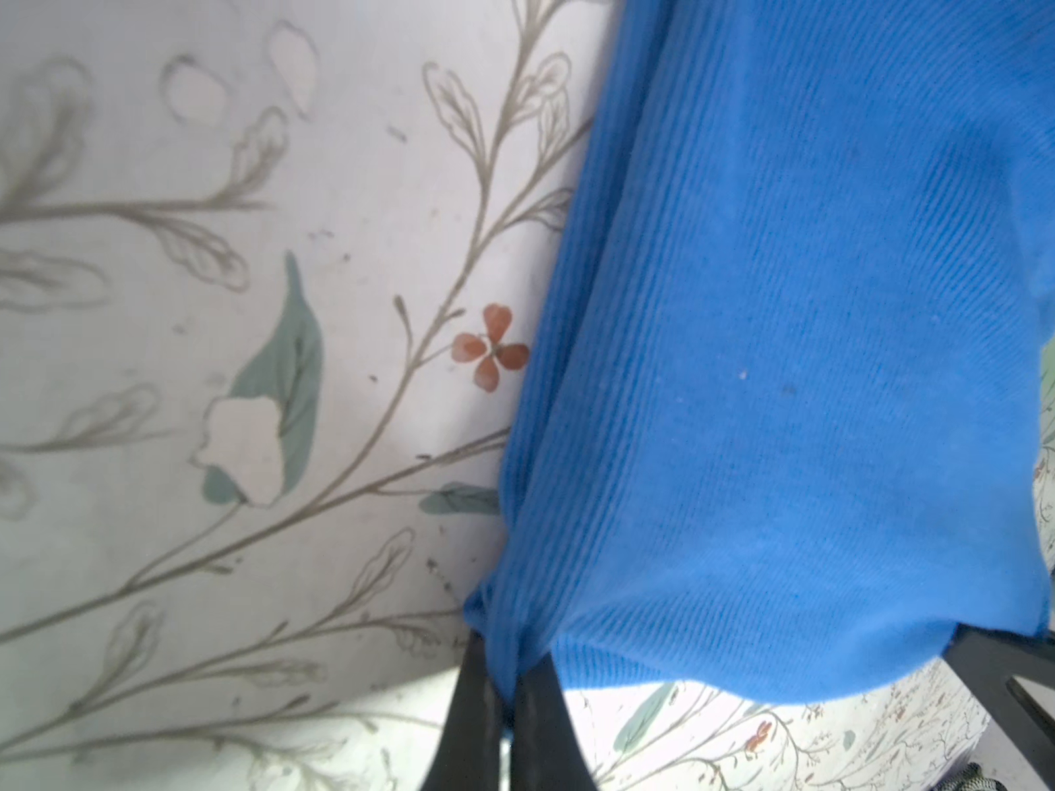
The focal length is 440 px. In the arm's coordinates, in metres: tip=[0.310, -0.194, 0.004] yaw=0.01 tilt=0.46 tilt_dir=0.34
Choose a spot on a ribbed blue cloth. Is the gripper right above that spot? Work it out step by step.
Ribbed blue cloth: at (860, 176)
Where the gripper would land: (494, 625)
Gap right in the picture ≈ 0.078 m
Gap up in the picture ≈ 0.089 m
Picture right, in the arm's axes = (cos(yaw), sin(yaw)) = (cos(0.01), sin(0.01)) = (1.000, 0.010)
Picture up, in the arm's axes = (-sin(yaw), cos(yaw)) = (-0.010, 1.000)
Move = gap right × picture right + gap up × picture up = 0.078 × (1.000, 0.010) + 0.089 × (-0.010, 1.000) = (0.077, 0.090) m
Goal = tip + move = (0.310, -0.194) + (0.077, 0.090) = (0.387, -0.104) m
Distance to move = √(0.077² + 0.090²) = 0.118 m
Lined up (within 0.02 m)? 0.118 ≥ 0.02, so no
